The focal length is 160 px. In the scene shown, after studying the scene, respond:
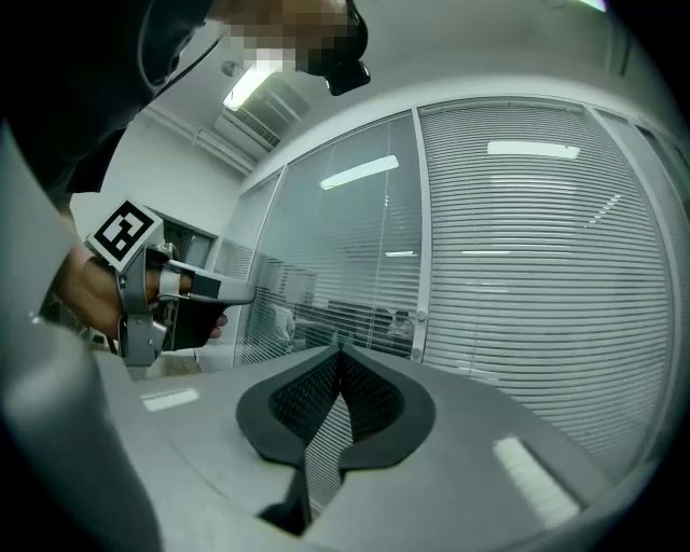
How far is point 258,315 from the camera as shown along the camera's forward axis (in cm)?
91.3

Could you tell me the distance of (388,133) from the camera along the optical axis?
71.8 centimetres

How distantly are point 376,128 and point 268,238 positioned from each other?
986 millimetres

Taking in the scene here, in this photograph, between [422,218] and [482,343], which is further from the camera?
[422,218]

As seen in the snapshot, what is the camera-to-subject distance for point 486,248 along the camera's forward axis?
0.395m

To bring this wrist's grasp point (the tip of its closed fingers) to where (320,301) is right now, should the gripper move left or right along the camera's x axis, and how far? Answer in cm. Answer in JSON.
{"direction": "left", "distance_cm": 10.1}

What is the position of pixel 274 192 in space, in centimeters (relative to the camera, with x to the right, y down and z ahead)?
(-56.0, -61.9, 114.3)

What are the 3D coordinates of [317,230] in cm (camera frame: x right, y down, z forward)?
(-14.4, -21.0, 80.5)

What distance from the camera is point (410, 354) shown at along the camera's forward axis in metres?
0.447

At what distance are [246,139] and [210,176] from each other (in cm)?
71.5

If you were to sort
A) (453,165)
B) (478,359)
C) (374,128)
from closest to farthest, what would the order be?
1. (478,359)
2. (453,165)
3. (374,128)

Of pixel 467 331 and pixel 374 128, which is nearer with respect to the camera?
pixel 467 331

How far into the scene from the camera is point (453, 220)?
0.470 metres

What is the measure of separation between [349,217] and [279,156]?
1.354 m

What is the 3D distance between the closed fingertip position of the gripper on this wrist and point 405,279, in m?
0.463

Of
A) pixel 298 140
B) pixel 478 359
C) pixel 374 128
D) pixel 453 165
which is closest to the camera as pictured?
pixel 478 359

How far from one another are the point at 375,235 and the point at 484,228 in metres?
0.382

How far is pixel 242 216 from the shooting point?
4.871 ft

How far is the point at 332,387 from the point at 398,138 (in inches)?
38.99

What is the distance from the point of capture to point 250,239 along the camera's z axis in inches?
46.86

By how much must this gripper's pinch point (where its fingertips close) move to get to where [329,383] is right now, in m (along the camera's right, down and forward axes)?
(-0.004, 0.019, -0.014)

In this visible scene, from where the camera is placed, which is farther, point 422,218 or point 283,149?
point 283,149

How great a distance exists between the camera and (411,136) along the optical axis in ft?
2.077

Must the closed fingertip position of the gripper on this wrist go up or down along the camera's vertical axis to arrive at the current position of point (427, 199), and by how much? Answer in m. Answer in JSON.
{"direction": "up", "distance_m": 0.307}

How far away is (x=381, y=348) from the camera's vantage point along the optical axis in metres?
0.504

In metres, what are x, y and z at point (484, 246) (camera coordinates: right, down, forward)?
(0.418, -0.076, 0.401)

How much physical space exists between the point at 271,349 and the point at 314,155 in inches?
51.66
